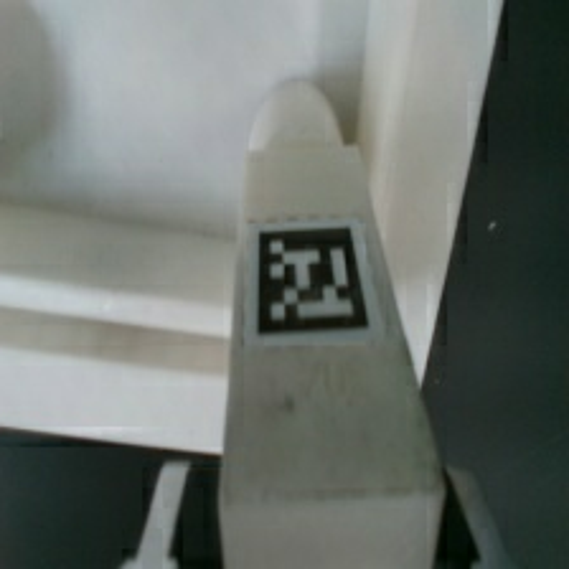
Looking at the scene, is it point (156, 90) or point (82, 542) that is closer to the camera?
point (156, 90)

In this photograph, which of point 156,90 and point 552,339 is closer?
point 156,90

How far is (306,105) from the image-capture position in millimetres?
122

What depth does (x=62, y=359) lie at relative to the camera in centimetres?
13.0

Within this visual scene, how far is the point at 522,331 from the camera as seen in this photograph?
0.164 meters

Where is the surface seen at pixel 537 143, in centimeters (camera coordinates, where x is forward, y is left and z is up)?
(13.9, -8.6, 2.7)

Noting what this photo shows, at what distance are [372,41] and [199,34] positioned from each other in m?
0.052

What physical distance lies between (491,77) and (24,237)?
0.159 metres

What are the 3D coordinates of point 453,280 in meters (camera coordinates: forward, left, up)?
(0.155, -0.064, 0.000)

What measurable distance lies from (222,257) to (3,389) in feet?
0.248

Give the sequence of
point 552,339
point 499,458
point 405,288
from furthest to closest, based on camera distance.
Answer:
point 499,458 > point 552,339 > point 405,288

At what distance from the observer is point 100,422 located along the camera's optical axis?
13.6 centimetres

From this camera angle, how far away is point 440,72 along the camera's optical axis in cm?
10.2

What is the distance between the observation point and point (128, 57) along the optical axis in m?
0.126

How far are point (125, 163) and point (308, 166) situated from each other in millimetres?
71

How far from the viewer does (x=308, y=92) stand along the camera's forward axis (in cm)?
12.4

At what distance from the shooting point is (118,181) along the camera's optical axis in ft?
0.454

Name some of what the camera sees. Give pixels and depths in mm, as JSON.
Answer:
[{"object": "panel", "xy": [102, 255], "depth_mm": 137}]
